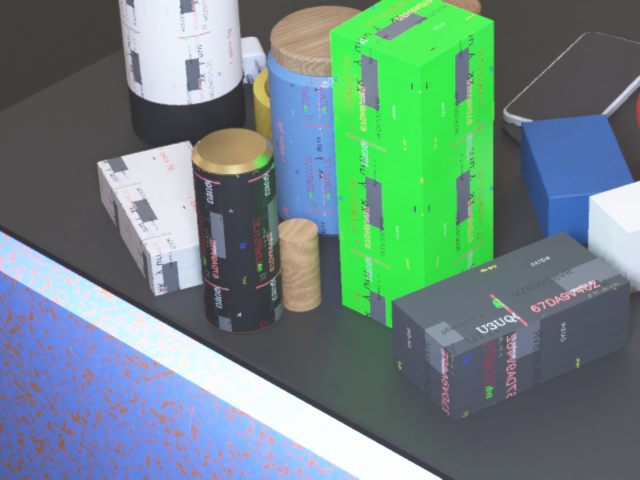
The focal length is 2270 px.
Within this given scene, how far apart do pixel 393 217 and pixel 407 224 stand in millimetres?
12

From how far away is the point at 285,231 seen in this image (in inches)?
59.66

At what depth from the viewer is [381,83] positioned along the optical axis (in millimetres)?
1410

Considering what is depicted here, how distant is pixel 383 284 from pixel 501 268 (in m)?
0.080

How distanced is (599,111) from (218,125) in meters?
0.288

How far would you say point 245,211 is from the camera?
4.785 ft

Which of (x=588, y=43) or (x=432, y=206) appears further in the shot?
(x=588, y=43)

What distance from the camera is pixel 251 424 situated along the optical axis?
91.2 centimetres

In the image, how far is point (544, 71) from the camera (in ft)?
5.812

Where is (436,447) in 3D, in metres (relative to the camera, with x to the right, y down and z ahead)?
(0.072, 0.129, 1.412)

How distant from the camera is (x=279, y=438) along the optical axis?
2.959 feet

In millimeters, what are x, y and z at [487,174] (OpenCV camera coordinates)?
(109, -43, 1482)

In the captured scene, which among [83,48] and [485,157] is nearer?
[485,157]

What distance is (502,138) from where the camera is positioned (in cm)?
170.8

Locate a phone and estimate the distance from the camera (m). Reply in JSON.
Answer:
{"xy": [581, 81], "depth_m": 1.756}

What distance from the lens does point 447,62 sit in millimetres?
1400

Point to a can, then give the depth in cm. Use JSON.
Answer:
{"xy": [238, 230], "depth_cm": 146.6}

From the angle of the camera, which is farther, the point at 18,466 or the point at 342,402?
the point at 342,402

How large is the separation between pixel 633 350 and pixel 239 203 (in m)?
0.276
